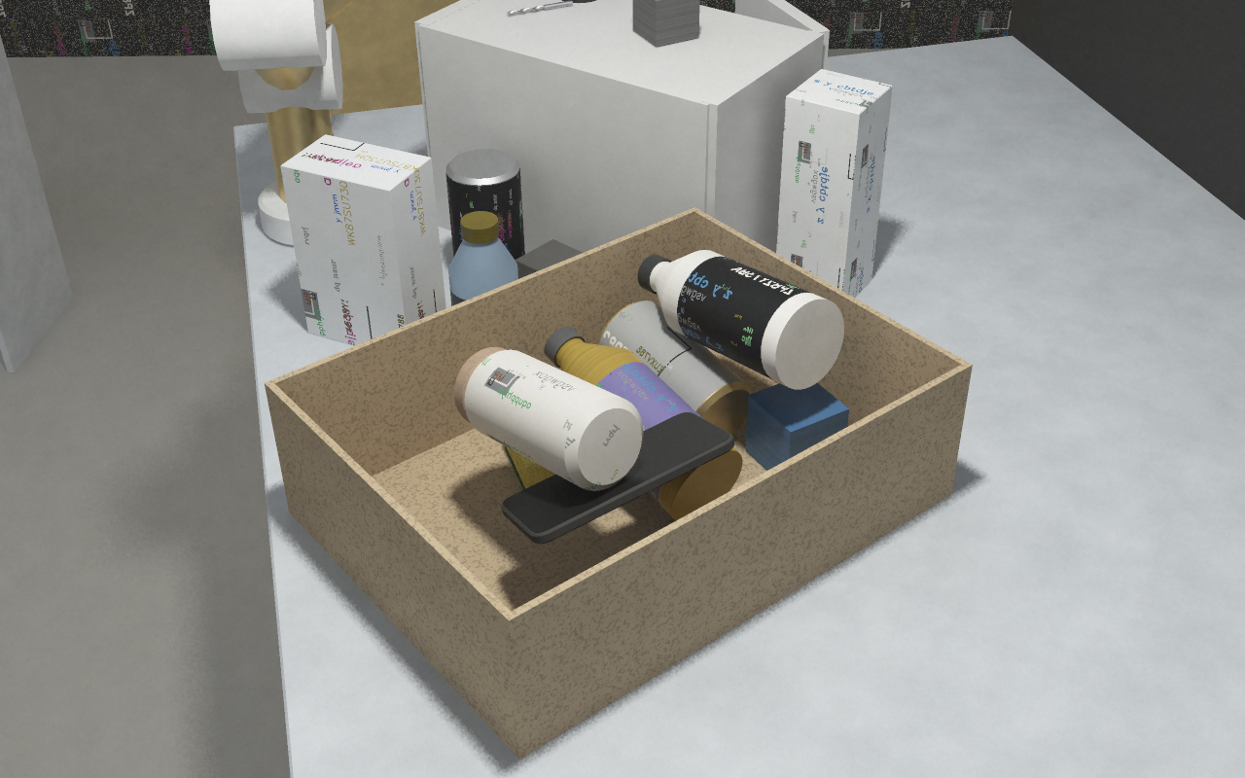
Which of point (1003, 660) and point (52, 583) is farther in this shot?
point (52, 583)

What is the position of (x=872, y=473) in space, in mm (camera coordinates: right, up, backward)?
(174, -59, -991)

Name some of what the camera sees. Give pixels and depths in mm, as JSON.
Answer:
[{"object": "box", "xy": [364, 237], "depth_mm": 1174}, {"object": "block", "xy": [790, 422], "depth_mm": 1060}]

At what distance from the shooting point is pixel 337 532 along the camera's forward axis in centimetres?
99.6

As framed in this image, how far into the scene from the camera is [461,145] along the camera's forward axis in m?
1.345

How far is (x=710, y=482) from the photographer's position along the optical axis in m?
1.012

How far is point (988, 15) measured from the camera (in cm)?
410.1

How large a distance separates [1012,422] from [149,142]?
10.041ft

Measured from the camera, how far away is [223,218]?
3.374 meters

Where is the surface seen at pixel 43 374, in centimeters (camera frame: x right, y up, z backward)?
(-116.2, 2.8, -285.9)

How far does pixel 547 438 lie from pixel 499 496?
0.180 m

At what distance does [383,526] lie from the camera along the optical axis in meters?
0.916

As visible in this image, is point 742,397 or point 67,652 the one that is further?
point 67,652

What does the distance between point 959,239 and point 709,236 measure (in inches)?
12.79

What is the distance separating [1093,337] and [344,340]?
0.658m

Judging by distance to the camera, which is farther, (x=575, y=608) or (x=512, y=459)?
(x=512, y=459)

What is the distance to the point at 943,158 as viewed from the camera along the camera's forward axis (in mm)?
1532

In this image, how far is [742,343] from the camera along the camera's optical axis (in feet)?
3.389
